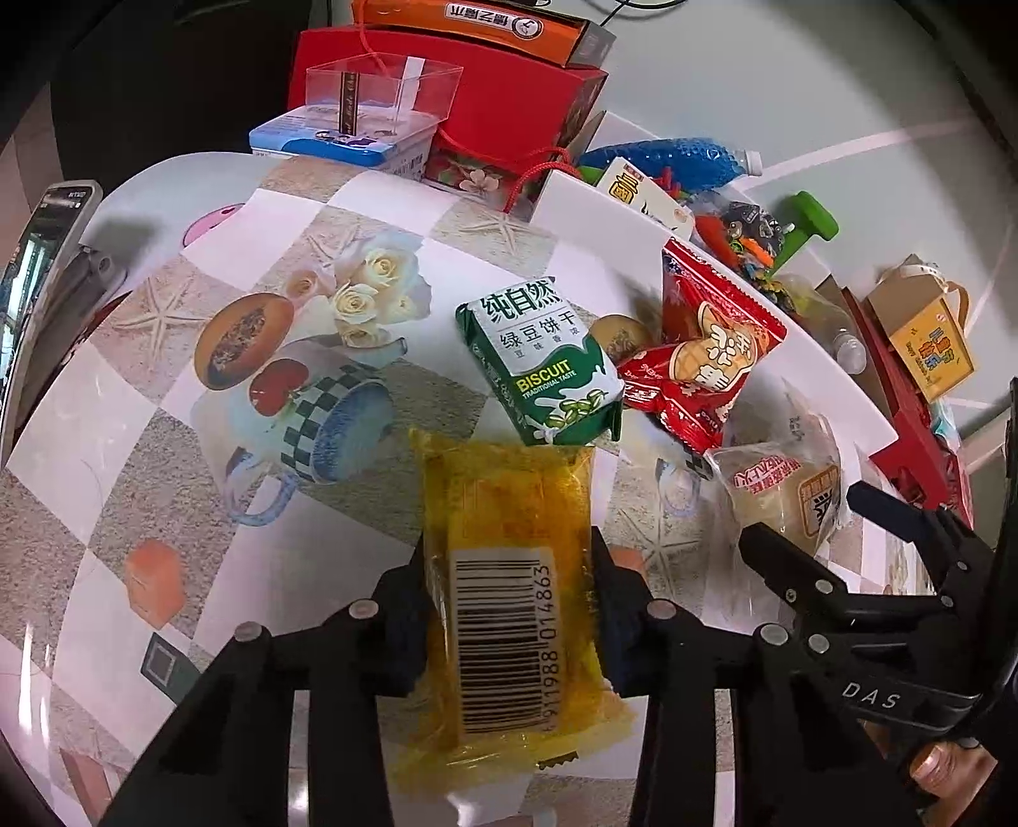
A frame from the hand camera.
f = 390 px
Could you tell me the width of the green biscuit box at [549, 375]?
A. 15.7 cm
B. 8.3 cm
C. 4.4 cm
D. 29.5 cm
C
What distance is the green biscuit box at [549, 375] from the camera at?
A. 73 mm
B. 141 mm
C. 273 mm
B
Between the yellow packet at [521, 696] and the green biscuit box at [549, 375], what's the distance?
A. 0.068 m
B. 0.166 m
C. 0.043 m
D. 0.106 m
D
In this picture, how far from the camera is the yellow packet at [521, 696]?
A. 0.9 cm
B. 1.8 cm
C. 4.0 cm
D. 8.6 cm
D
